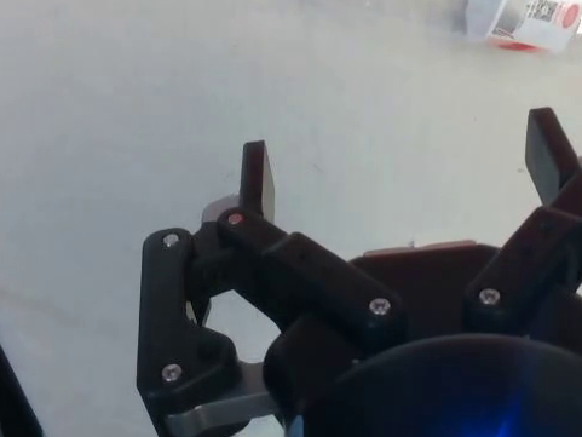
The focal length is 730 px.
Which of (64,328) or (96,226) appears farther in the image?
(64,328)

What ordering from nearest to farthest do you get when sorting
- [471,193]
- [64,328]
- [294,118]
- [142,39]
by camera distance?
1. [142,39]
2. [294,118]
3. [471,193]
4. [64,328]

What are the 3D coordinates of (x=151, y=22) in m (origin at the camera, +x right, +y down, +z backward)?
(-0.090, -0.127, -0.489)

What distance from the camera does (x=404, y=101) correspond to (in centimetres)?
51.8

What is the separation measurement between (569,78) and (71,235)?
1.292ft

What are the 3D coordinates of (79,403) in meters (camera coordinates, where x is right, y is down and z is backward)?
(-0.209, 0.183, -0.731)

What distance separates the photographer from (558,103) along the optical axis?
516 millimetres

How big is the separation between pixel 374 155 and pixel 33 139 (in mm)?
249

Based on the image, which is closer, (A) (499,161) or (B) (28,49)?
(B) (28,49)

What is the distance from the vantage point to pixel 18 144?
1.800 feet

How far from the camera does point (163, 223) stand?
23.22 inches

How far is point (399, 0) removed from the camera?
0.47 metres

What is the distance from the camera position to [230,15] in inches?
19.07

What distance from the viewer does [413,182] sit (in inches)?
21.99

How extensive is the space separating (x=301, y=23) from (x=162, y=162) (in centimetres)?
15.0

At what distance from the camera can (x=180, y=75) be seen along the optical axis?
0.51 meters

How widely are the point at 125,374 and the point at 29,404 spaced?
111 mm

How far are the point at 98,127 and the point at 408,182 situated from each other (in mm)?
232

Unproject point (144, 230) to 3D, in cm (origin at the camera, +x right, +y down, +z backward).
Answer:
(-11.8, 1.0, -59.5)

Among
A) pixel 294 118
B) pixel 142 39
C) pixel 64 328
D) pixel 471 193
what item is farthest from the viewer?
pixel 64 328

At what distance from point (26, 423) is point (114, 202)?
30.4 cm

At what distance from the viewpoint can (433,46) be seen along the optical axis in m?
0.49

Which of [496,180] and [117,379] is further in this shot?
[117,379]
